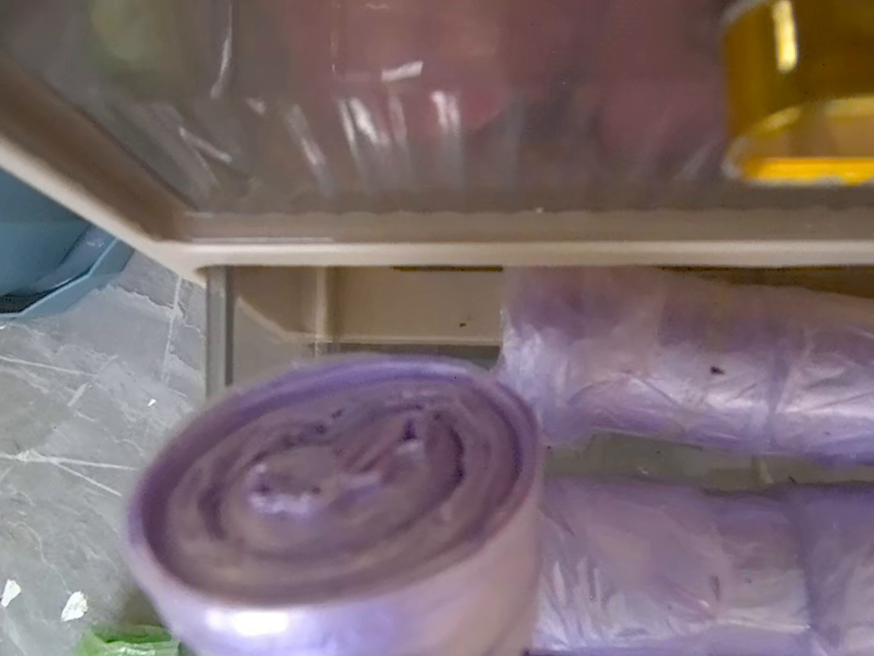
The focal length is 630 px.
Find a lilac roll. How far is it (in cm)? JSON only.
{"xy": [747, 369], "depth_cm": 12.9}
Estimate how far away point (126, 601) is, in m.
0.268
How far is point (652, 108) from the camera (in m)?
0.067
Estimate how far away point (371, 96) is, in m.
0.065
